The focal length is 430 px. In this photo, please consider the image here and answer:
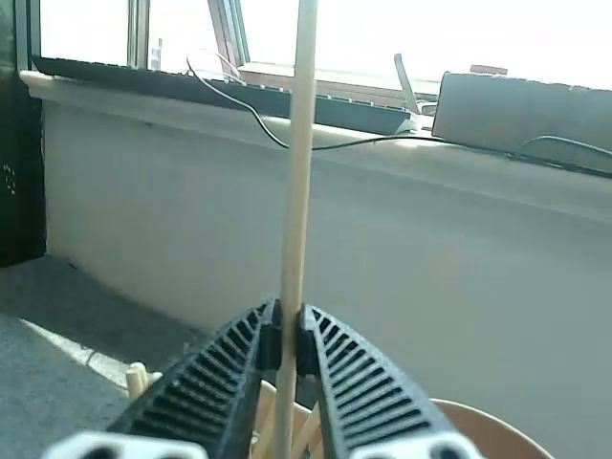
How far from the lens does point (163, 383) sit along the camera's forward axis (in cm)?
9.0

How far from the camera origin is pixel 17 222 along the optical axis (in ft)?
2.10

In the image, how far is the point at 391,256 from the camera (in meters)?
0.42

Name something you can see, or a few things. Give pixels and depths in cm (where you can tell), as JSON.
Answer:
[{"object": "window", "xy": [478, 29]}, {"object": "chopstick", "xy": [304, 143], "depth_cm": 11.1}, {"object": "wall", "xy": [459, 288], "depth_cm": 39.2}]

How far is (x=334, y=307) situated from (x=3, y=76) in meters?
0.53

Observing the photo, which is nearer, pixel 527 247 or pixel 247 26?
pixel 527 247

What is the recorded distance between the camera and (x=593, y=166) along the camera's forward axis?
30.2cm

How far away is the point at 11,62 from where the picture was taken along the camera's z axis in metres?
0.57

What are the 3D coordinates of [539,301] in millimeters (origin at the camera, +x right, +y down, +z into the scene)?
(186, 60, 361)

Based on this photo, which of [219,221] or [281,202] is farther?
[219,221]

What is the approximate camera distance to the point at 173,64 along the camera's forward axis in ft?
2.68

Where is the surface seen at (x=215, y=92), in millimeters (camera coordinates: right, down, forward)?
(-97, -133, 416)

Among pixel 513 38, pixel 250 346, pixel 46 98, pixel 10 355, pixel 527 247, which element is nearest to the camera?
pixel 250 346

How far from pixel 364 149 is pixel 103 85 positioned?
0.33m

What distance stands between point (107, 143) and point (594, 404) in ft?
2.00

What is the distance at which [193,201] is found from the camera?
525 mm

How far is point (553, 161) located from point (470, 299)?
0.455 feet

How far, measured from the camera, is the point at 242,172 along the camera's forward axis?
480 millimetres
